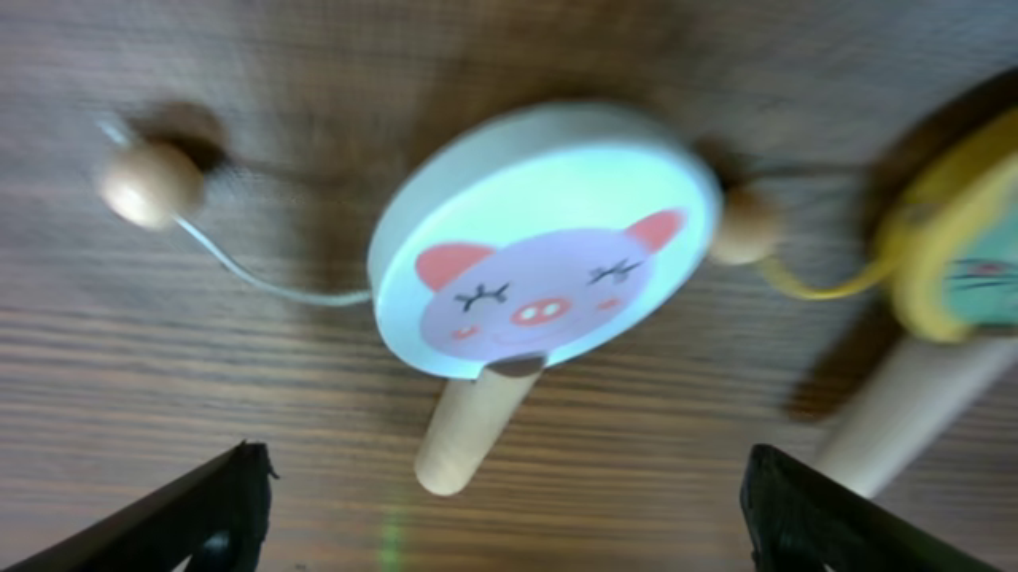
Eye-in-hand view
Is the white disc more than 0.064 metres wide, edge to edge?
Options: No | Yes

No

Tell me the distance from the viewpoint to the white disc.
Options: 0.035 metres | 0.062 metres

0.062 metres

